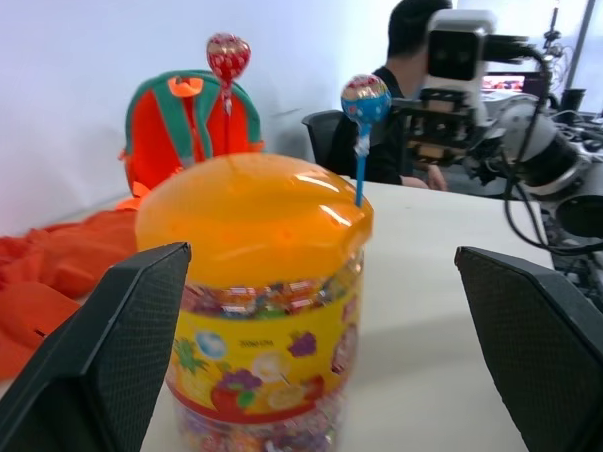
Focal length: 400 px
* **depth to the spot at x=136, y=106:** 58 cm
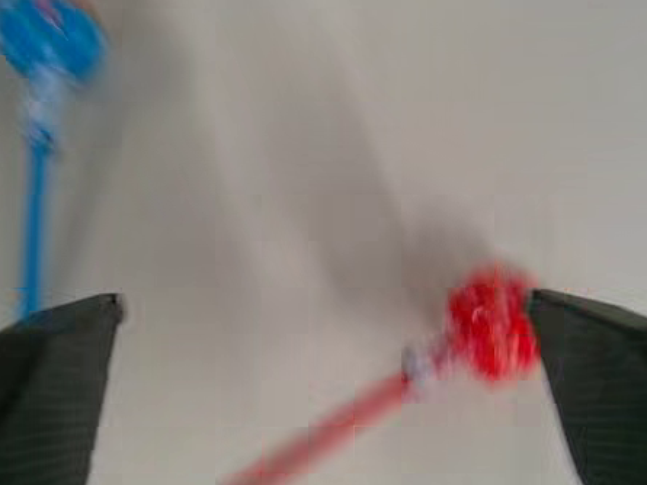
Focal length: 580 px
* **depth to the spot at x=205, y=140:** 15 cm
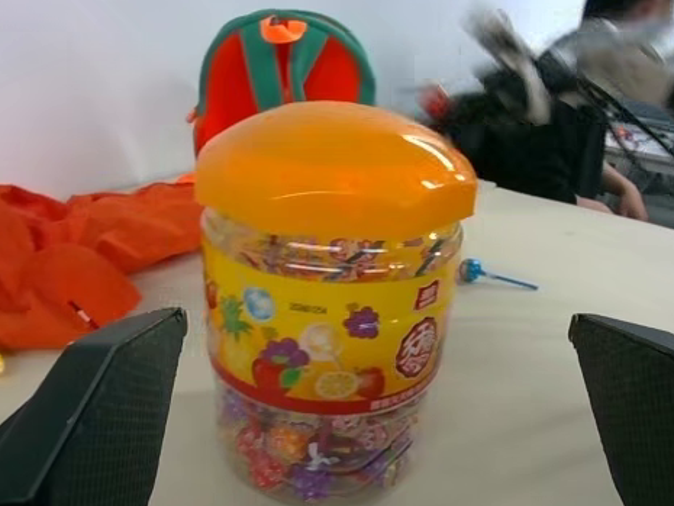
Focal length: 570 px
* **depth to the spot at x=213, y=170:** 25 cm
